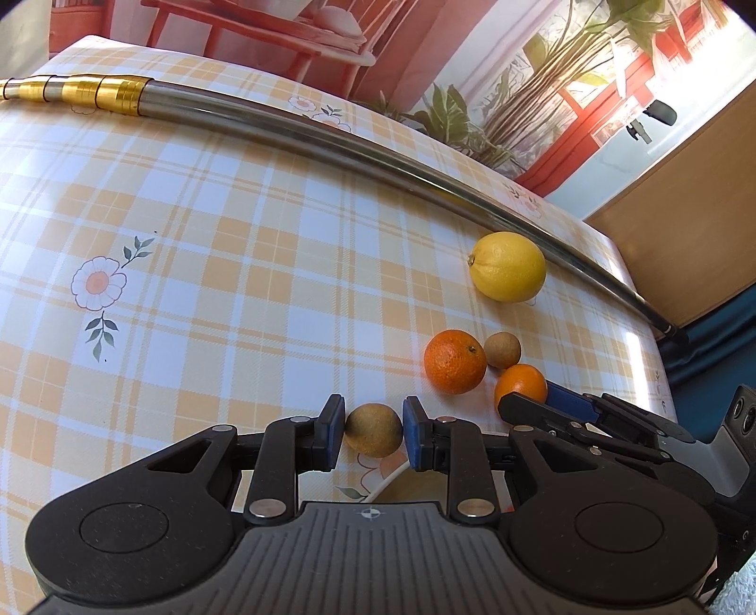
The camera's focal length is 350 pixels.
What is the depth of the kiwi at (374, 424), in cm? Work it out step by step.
Real size ≈ 2.2 cm
Endpoints: (369, 456), (378, 403)
Size in the image = sqrt((378 - 369)^2 + (456 - 403)^2) = 54 px
Depth = focal length * real size / size in the image = 350 * 2.2 / 54 = 14.3 cm
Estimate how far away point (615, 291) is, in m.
0.381
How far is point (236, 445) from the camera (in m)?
0.089
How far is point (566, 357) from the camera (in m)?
0.288
